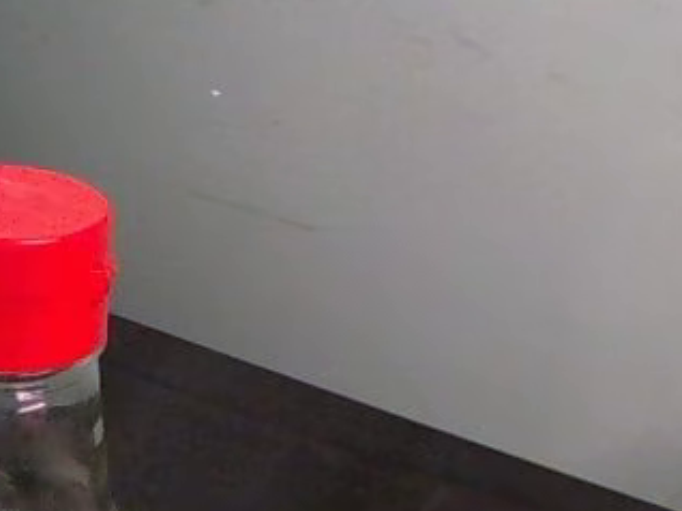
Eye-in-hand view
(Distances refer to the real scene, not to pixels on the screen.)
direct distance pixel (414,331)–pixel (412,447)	35 cm.
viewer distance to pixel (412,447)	38 cm.
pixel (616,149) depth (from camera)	61 cm.
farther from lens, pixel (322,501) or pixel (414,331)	Pixel (414,331).
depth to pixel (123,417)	37 cm.
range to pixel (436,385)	73 cm.
